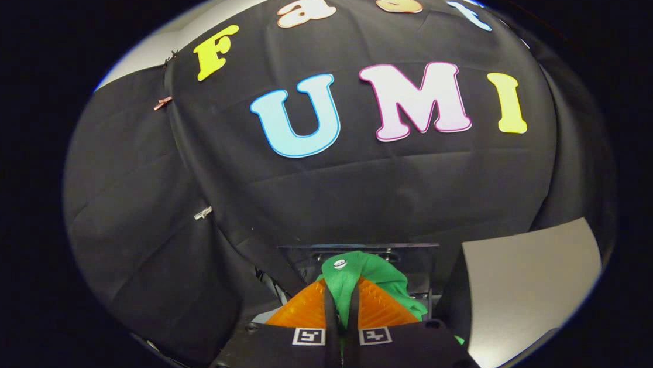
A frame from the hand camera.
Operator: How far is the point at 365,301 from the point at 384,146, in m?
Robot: 0.553 m
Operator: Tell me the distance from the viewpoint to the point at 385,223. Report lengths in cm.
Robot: Roughly 68.3 cm.
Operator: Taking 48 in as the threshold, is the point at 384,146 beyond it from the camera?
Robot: No.
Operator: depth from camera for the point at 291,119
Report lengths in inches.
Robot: It's roughly 23.9 in from the lens.
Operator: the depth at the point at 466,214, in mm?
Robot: About 583 mm from the camera.
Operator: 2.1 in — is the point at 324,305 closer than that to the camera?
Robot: No.
